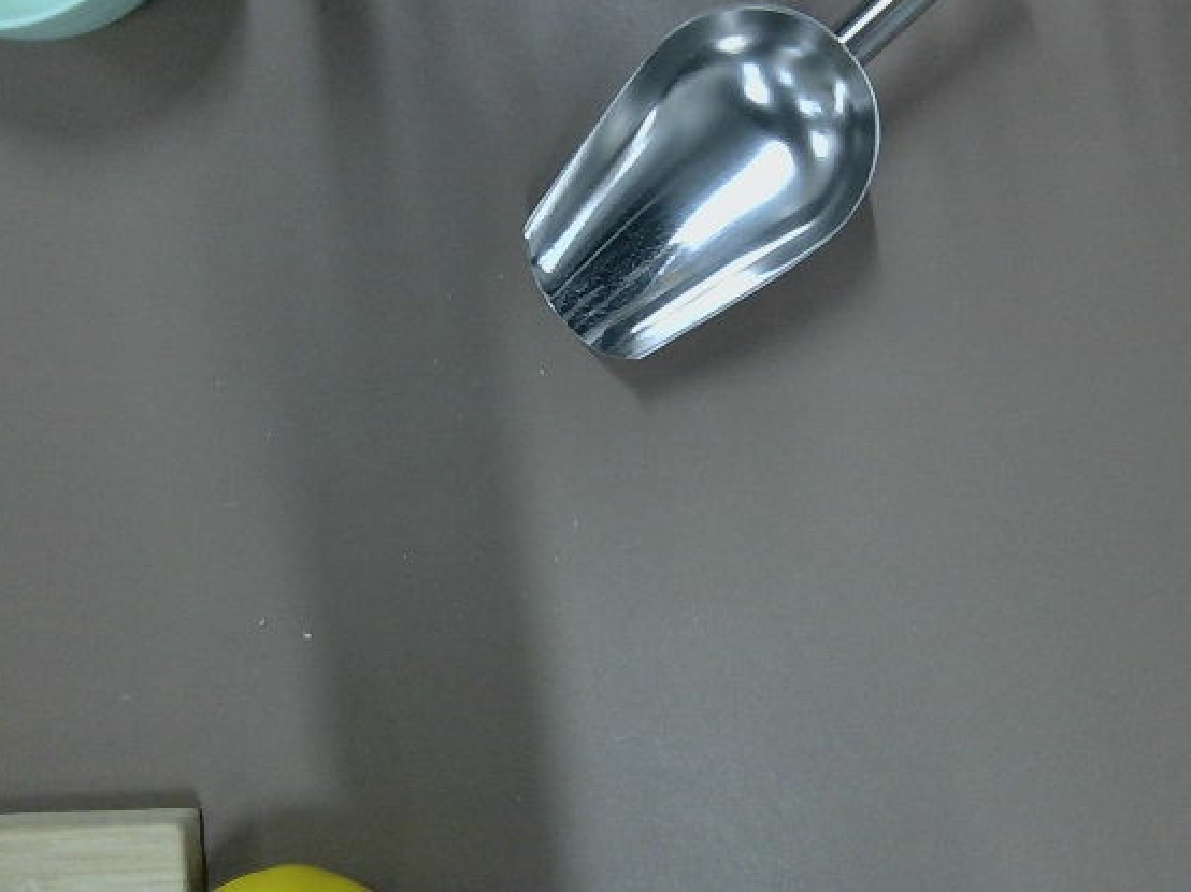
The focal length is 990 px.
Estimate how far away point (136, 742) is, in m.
0.406
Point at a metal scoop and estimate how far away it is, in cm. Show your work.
Position in the image: (723, 166)
Edge pixels: (716, 11), (876, 158)
Size in pixels = √((876 − 716)² + (158 − 11)²) = 217 px
Physical size ≈ 8.1 cm
Depth = focal length × physical size / size in pixels = 990 × 8.1 / 217 = 37.0 cm
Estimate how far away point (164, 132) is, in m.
0.416
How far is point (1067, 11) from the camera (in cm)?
40.1
